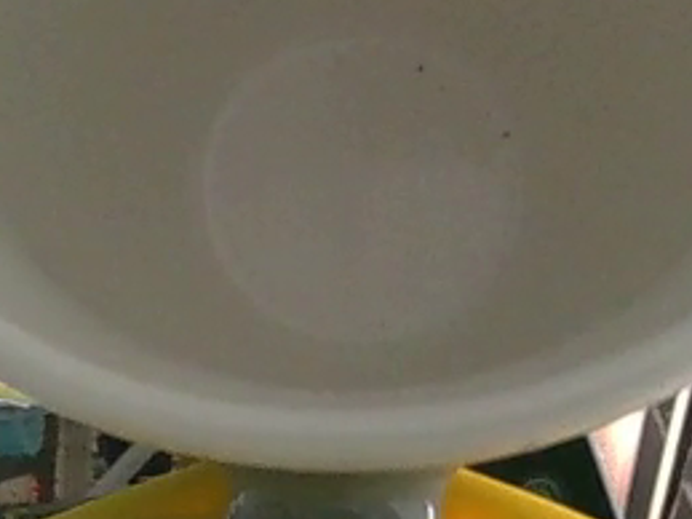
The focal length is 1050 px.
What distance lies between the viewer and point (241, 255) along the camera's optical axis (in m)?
0.126

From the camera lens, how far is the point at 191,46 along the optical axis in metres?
0.122

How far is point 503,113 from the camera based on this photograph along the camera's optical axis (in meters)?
0.126

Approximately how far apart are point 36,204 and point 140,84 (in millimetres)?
25

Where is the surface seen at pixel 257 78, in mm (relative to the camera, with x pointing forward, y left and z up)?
(129, 11, 22)

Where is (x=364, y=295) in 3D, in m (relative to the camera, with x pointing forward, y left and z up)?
(0.125, -0.002, -0.004)

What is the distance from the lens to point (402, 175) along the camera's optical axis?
127 mm

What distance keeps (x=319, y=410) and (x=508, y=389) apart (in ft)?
0.035

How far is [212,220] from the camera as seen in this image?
12.7 cm

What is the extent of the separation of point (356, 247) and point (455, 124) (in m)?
0.019

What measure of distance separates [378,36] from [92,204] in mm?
42

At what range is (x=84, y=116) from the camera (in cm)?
11.1

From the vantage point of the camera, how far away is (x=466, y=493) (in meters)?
0.084

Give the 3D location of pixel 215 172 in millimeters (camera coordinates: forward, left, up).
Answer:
(128, 16, 11)

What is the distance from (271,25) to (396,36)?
0.016 m

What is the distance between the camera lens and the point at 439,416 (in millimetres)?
58

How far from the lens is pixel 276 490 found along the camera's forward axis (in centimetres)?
7.5
